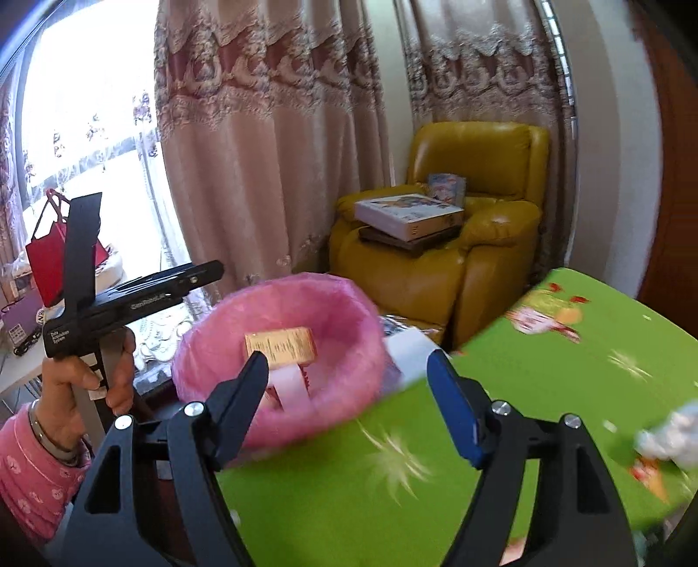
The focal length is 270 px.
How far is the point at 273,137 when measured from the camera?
3.281 ft

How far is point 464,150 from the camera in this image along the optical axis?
1.180 metres

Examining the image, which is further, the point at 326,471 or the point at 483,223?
the point at 483,223

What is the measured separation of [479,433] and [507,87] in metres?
1.785

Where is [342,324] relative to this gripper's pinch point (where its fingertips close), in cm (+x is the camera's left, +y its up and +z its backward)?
(0.8, -1.2, -21.7)

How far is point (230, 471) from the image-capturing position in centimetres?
17.6

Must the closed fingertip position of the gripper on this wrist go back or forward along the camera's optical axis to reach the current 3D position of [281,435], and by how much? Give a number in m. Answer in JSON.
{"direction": "forward", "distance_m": 0.060}

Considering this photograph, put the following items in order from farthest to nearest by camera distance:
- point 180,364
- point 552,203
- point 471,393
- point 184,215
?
point 552,203
point 184,215
point 180,364
point 471,393

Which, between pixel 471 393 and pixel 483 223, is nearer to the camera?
pixel 471 393

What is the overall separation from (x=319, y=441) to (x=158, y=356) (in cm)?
136.3

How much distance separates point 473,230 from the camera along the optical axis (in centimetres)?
80.6

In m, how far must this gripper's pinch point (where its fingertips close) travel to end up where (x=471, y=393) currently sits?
0.063

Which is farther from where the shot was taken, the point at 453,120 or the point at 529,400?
the point at 453,120

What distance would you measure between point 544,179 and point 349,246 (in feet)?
3.441

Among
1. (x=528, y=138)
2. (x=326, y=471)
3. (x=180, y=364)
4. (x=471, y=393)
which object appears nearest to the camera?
(x=471, y=393)

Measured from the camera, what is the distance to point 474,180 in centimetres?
120.1

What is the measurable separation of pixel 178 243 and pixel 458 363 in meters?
1.188

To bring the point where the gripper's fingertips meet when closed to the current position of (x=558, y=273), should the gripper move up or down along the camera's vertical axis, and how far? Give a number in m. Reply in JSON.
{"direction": "up", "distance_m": 0.059}

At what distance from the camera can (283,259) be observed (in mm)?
1245

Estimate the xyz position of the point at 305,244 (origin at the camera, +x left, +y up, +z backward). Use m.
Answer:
(0.222, 0.223, -1.377)

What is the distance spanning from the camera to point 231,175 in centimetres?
92.1

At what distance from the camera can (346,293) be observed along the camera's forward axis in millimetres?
306

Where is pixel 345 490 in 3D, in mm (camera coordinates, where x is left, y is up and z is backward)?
(2, -150, -157)

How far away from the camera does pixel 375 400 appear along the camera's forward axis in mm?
230

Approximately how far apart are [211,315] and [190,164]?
2.660ft

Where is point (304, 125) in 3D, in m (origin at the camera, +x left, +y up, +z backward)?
(0.207, 0.767, -1.104)

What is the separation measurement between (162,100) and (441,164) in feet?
4.522
